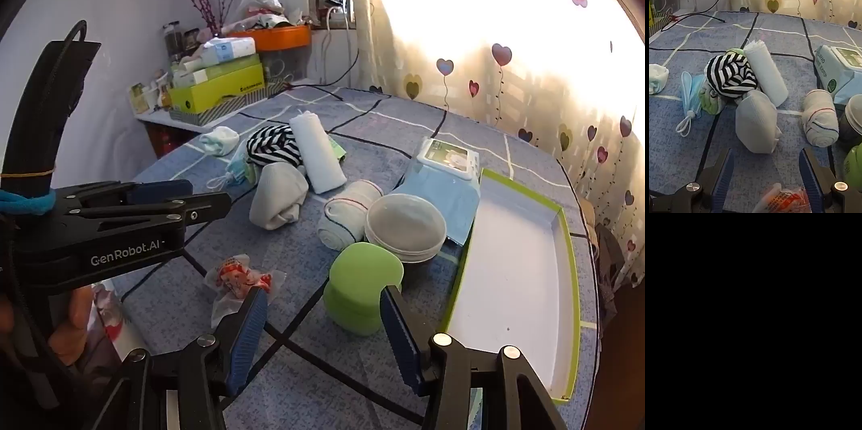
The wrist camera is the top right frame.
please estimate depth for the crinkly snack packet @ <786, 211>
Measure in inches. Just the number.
5.9

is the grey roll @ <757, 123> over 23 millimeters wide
Yes

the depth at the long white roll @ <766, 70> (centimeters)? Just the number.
24.9

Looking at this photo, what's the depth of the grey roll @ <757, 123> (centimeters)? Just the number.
20.5

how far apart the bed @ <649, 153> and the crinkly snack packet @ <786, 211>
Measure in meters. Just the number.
0.188

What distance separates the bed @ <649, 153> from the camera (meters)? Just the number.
0.201

